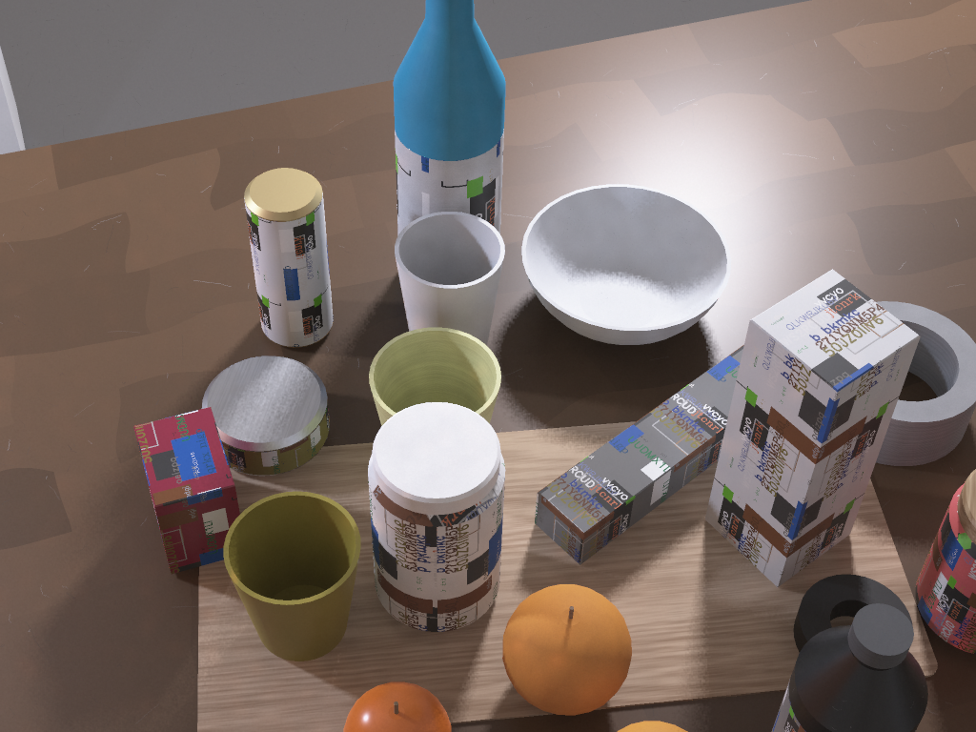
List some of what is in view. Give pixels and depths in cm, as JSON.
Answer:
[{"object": "box", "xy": [189, 486], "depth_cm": 90.8}, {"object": "bottle", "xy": [857, 678], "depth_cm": 74.7}]

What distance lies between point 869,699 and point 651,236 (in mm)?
484

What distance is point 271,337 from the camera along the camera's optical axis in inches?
42.67

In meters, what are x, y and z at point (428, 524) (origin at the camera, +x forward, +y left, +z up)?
(0.838, 0.034, -0.090)

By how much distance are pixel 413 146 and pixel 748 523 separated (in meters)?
0.336

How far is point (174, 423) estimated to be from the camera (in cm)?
94.0

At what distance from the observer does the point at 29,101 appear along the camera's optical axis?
2441 mm

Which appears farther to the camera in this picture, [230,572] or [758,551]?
[758,551]

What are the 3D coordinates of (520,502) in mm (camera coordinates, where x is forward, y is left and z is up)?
(997, -22, -92)

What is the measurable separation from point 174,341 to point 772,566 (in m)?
0.460

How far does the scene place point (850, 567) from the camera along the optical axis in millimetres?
968

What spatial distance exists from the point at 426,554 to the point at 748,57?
0.668 metres

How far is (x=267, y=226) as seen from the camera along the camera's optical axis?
994 mm

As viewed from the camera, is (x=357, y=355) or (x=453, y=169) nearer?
(x=453, y=169)

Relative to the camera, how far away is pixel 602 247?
1.148 m

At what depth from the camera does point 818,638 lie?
78.7cm

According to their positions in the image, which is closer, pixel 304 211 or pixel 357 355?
pixel 304 211

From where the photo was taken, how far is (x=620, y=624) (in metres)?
0.868
